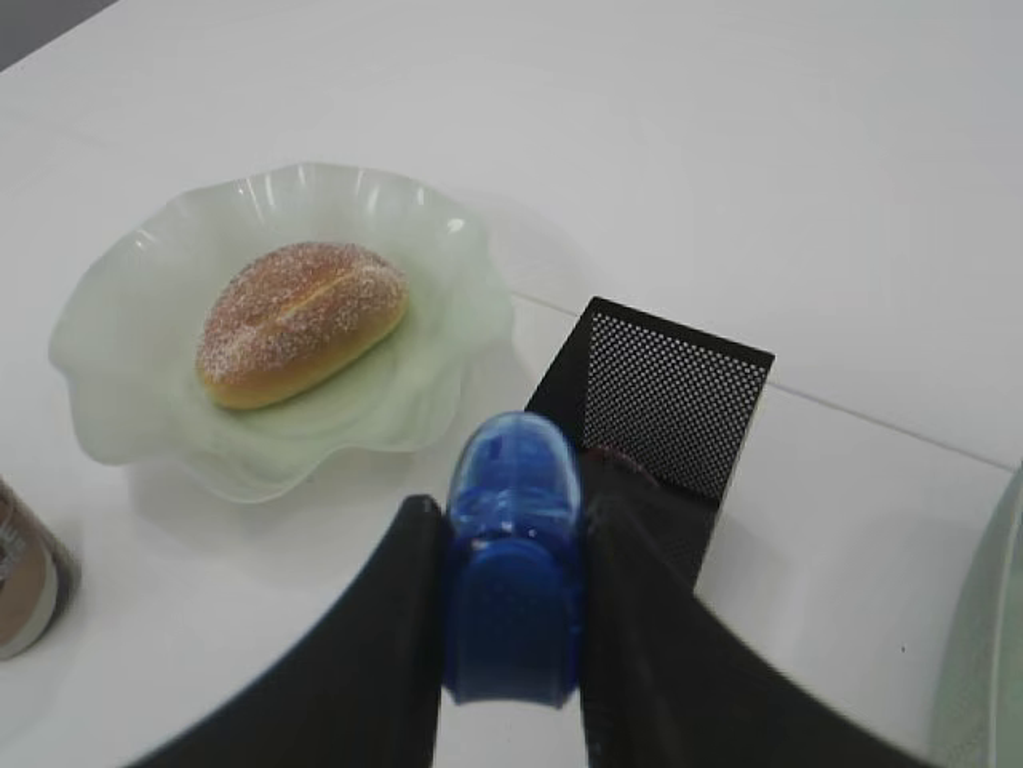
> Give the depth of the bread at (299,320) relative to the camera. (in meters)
~0.375 meters
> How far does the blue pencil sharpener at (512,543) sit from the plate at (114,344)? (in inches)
~14.2 inches
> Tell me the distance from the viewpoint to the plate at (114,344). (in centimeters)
~39.5 centimeters
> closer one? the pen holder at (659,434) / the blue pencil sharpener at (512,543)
The blue pencil sharpener
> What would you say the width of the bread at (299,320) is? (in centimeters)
~6.8 centimeters
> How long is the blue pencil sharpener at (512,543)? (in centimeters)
~4.4 centimeters
